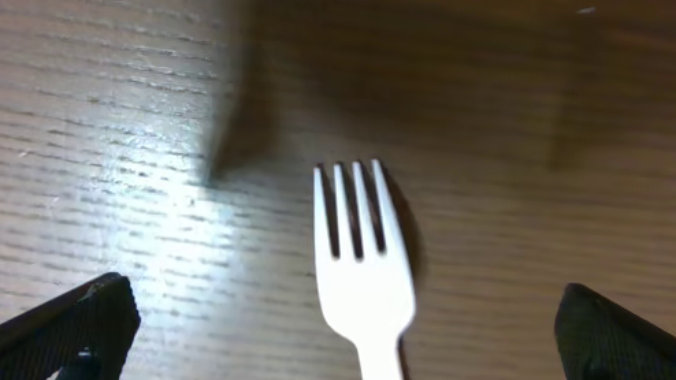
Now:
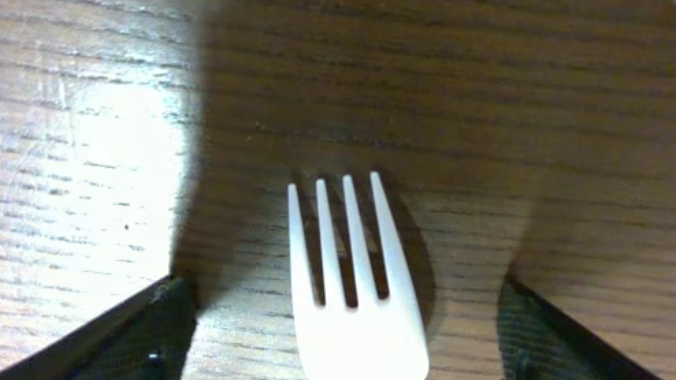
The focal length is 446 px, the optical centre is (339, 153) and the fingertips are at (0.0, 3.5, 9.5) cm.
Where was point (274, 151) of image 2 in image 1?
[303, 144]
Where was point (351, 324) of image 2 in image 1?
[359, 272]
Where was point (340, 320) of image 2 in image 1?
[352, 268]
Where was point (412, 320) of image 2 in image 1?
[403, 270]
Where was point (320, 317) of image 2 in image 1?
[338, 267]
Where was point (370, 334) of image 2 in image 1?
[372, 280]
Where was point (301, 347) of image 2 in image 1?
[321, 294]
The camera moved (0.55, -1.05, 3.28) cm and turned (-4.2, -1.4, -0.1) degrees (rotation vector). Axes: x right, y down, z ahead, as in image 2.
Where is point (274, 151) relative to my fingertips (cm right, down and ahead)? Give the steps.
Match in image 1: (303, 144)
Lens distortion: small
Without the rotation = (303, 144) rotated by (4.2, 1.4, 0.1) degrees = (314, 111)
Parallax in x = 314 - 274 = 40 px
Pixels from centre = 314 - 339 = -25 px
Depth = (focal length × move right - pixels from centre × move ahead) / parallax = (446 × 0.55 - (-25) × 3.28) / 40 = (245.3 - (-82)) / 40 = 327.3 / 40 = 8.2 cm
Right of the camera = (x - centre x) × depth / focal length = (274 - 339) × 8.2 / 446 = -1.2 cm
Down from the camera = (y - centre y) × depth / focal length = (151 - 153) × 8.2 / 446 = 0.0 cm
Offset = (right, down, depth) - fingertips = (-1.2, 0.0, 8.2) - (0.0, 3.5, 9.5) = (-1.2, -3.5, -1.3) cm
Between the fingers? no
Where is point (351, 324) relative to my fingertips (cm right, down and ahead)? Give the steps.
Match in image 1: (359, 272)
Lens distortion: small
Without the rotation = (359, 272) rotated by (4.2, 1.4, 0.1) degrees = (369, 238)
Parallax in y = 238 - 324 = -86 px
Pixels from centre = 238 - 153 = 85 px
Depth = (focal length × move down - pixels from centre × move ahead) / parallax = (446 × (-1.05) - 85 × 3.28) / (-86) = (-468.3 - 278.8) / (-86) = -747.1 / (-86) = 8.7 cm
Right of the camera = (x - centre x) × depth / focal length = (351 - 339) × 8.7 / 446 = 0.2 cm
Down from the camera = (y - centre y) × depth / focal length = (324 - 153) × 8.7 / 446 = 3.3 cm
Offset = (right, down, depth) - fingertips = (0.2, 3.3, 8.7) - (0.0, 3.5, 9.5) = (0.2, -0.2, -0.8) cm
Between the fingers? yes
